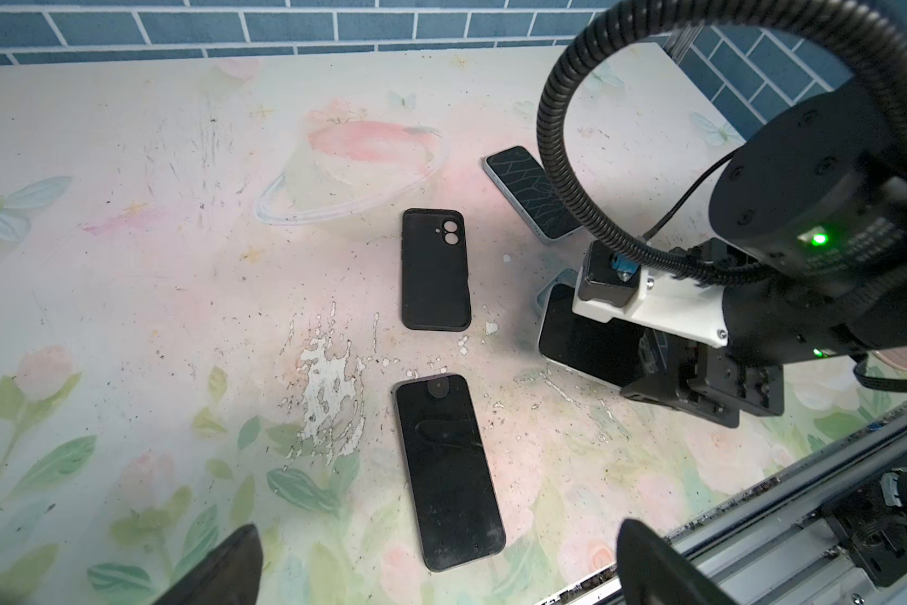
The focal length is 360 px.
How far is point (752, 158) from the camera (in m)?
0.145
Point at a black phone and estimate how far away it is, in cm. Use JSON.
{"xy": [449, 477], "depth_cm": 31.5}
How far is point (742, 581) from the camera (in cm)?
32.5
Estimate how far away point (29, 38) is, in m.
0.441
